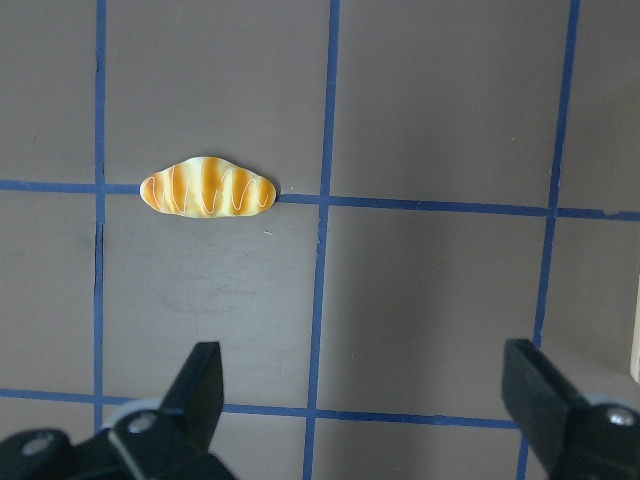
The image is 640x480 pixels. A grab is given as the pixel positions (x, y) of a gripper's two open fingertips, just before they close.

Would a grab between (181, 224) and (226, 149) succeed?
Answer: Yes

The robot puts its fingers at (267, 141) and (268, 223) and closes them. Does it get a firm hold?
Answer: No

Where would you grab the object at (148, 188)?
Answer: [[210, 147], [214, 226]]

